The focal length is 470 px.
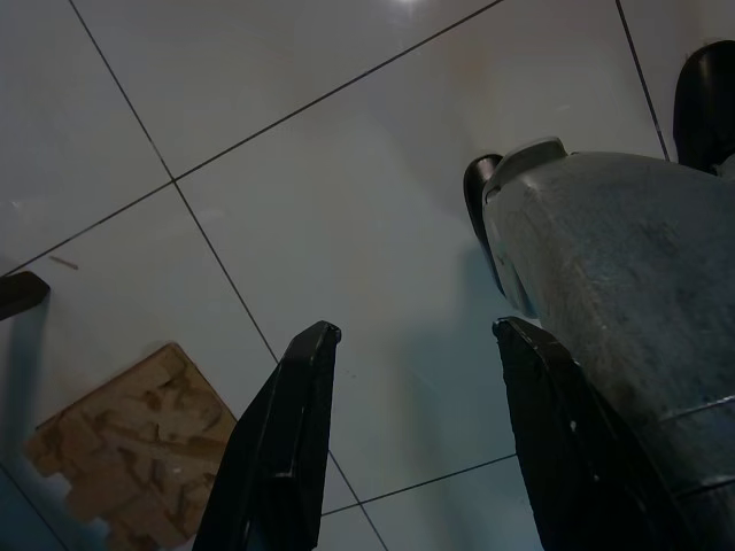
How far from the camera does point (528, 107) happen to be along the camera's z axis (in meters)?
0.553

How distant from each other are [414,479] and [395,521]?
10.0 cm

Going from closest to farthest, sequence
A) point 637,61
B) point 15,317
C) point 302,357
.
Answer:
point 302,357 < point 637,61 < point 15,317

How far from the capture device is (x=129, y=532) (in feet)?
2.616

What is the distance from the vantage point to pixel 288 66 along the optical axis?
55.8cm

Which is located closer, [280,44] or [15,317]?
[280,44]

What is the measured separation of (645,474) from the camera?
65mm

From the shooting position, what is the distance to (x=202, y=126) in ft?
1.937

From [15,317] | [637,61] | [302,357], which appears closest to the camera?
[302,357]

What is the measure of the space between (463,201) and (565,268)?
48.7cm

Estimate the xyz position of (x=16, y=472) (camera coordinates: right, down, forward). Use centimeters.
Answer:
(-63.2, 36.2, 81.6)

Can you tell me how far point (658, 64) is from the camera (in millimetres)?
527

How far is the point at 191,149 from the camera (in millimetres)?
602

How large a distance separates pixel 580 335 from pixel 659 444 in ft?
0.083

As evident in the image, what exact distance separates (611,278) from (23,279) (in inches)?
31.64

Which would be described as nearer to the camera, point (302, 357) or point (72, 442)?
point (302, 357)

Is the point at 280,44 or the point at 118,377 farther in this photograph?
the point at 118,377

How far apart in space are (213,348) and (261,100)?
1.200 feet

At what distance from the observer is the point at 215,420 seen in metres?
0.726

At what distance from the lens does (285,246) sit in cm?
63.6

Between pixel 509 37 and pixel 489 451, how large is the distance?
593 mm

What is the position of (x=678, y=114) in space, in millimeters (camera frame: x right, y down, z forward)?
(318, -161, 474)

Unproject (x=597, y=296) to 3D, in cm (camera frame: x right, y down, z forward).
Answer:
(5.2, 0.6, 10.5)
